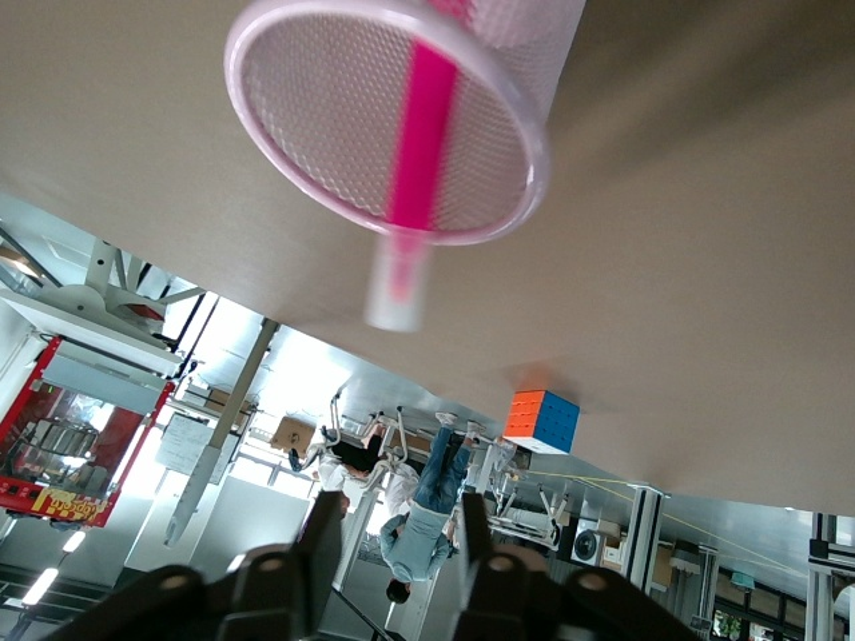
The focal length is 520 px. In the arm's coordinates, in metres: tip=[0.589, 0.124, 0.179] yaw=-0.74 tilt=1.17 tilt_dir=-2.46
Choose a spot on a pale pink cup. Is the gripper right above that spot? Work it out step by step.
Pale pink cup: at (309, 188)
Going straight down, the gripper lands at: (536, 94)
Offset right in the picture ≈ -0.059 m
Offset up in the picture ≈ 0.032 m (measured parallel to the ground, though from here the point appears below the landing spot)
Picture right, in the arm's axes = (cos(yaw), sin(yaw)) = (cos(-0.74), sin(-0.74)) = (0.738, -0.674)
Picture up, in the arm's axes = (-sin(yaw), cos(yaw)) = (0.674, 0.738)
Move = offset right * picture right + offset up * picture up = -0.059 * (0.738, -0.674) + 0.032 * (0.674, 0.738) = (-0.022, 0.063) m
New position = tip + move = (0.589, 0.124) + (-0.022, 0.063) = (0.567, 0.187) m
Length of the move = sqrt((-0.022)^2 + 0.063^2) = 0.067 m
Lined up (within 0.02 m)? 0.067 >= 0.02, so no
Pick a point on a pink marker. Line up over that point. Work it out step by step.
Pink marker: at (410, 172)
Going straight down, the gripper lands at: (536, 94)
Offset right in the picture ≈ -0.025 m
Offset up in the picture ≈ 0.049 m (measured parallel to the ground, though from here the point appears below the landing spot)
Picture right, in the arm's axes = (cos(yaw), sin(yaw)) = (cos(-0.74), sin(-0.74)) = (0.738, -0.674)
Picture up, in the arm's axes = (-sin(yaw), cos(yaw)) = (0.674, 0.738)
Move = offset right * picture right + offset up * picture up = -0.025 * (0.738, -0.674) + 0.049 * (0.674, 0.738) = (0.015, 0.053) m
New position = tip + move = (0.589, 0.124) + (0.015, 0.053) = (0.604, 0.177) m
Length of the move = sqrt(0.015^2 + 0.053^2) = 0.055 m
Lined up already (within 0.02 m)? 0.055 >= 0.02, so no
